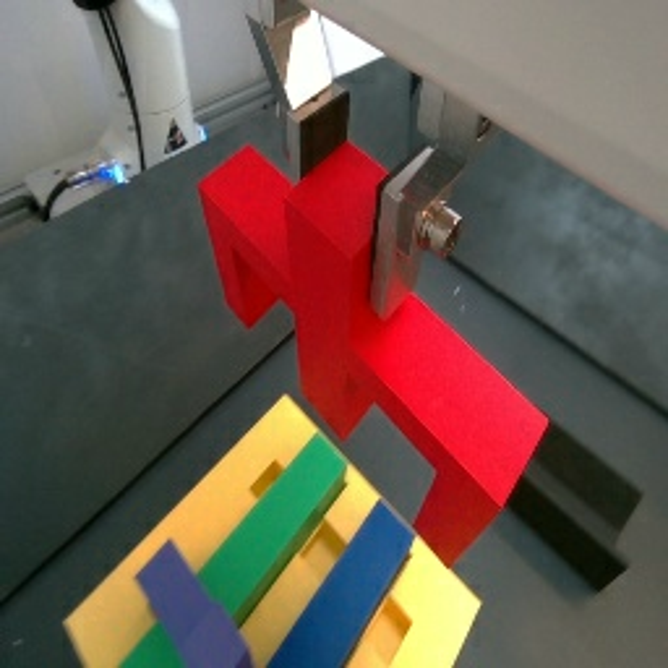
[request] From the camera, how far is the spot at pixel (66, 27)?
[reply] 656 mm from the camera.
[request] Distance from camera to the spot at pixel (155, 105): does it exceed 410 mm?
[reply] yes
[request] Could you estimate how far the spot at pixel (238, 515) is from the camera?
[reply] 358 mm from the camera.
[request] Tell me whether the spot at pixel (82, 437) is closer to the camera than the spot at pixel (262, 598).
[reply] no
[request] Looking at this photo, what's the depth of the spot at pixel (601, 632)?
[reply] Approximately 374 mm.
[request] Give me the range from the camera to the spot at pixel (510, 429).
[reply] 132 mm, roughly.
